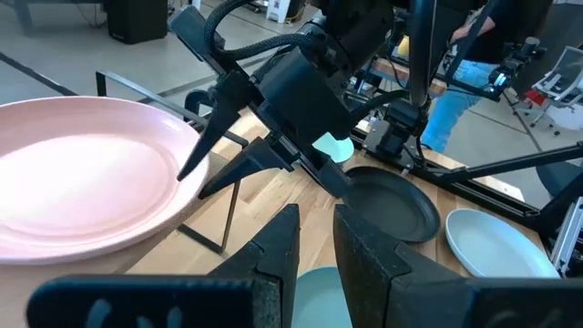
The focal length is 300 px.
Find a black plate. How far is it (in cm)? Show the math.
Position in the image: (383, 197)
Edges: (346, 172), (436, 233)
Size in the image = √((436 - 346)² + (233 - 172)²) = 109 px
Actual size ≈ 19.5 cm
Depth = focal length · actual size / size in the image = 300 · 19.5 / 109 = 53.7 cm
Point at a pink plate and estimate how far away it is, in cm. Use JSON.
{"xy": [96, 150], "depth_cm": 27.6}
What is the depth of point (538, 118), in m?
4.739
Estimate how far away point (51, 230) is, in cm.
20.4
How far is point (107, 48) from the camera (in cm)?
273.5
